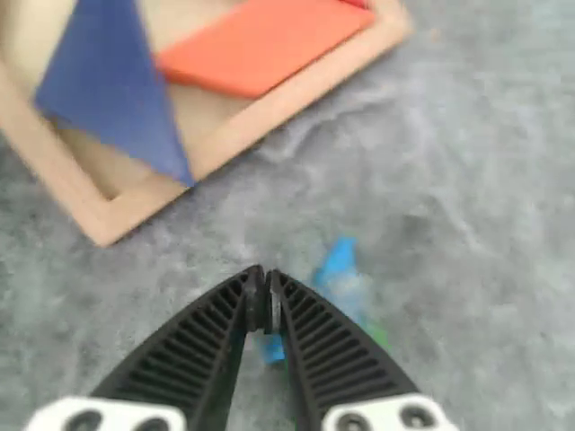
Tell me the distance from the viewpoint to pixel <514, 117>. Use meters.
0.166 meters
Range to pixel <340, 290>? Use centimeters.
13.1 centimeters
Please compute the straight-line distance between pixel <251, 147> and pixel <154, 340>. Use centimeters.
6.9 centimeters
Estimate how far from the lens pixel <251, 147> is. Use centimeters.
13.4 centimeters
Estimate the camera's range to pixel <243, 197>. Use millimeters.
135 millimeters
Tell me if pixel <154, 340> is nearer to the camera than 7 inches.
Yes
